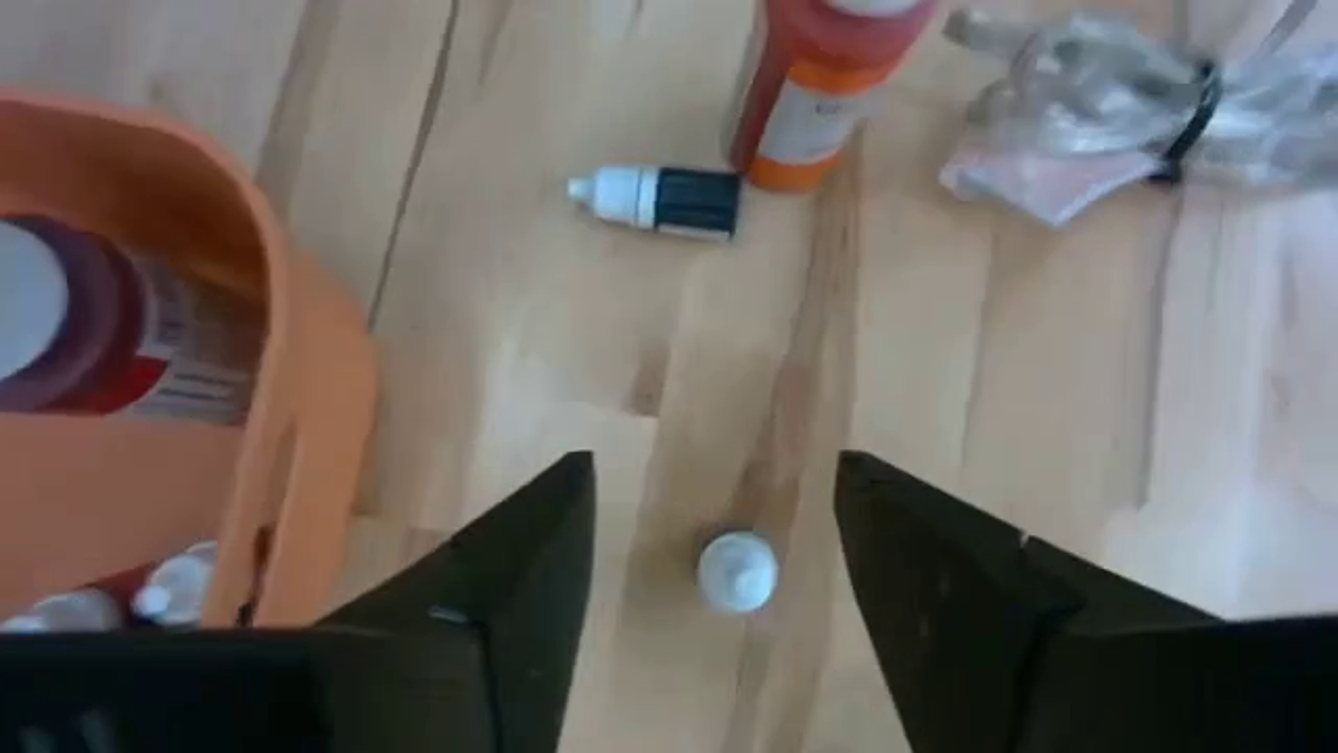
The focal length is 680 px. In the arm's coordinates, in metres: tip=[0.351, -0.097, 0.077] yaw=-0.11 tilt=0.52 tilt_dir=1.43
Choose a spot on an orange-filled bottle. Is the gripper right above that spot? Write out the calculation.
Orange-filled bottle: pixel (828, 44)
Spot straight below the gripper: (698, 485)
Offset right in the image ≈ 0.021 m
Offset up in the image ≈ 0.084 m
Image right, in the arm's axes = (cos(yaw), sin(yaw)) = (cos(-0.11), sin(-0.11)) = (0.994, -0.110)
Image up, in the arm's axes = (-sin(yaw), cos(yaw)) = (0.110, 0.994)
Move = offset right × image right + offset up × image up = 0.021 × (0.994, -0.110) + 0.084 × (0.110, 0.994) = (0.030, 0.081) m
New position = tip + move = (0.351, -0.097) + (0.030, 0.081) = (0.381, -0.016) m
Distance to move = √(0.030² + 0.081²) = 0.086 m
Lined up (within 0.02 m)? 0.086 ≥ 0.02, so no
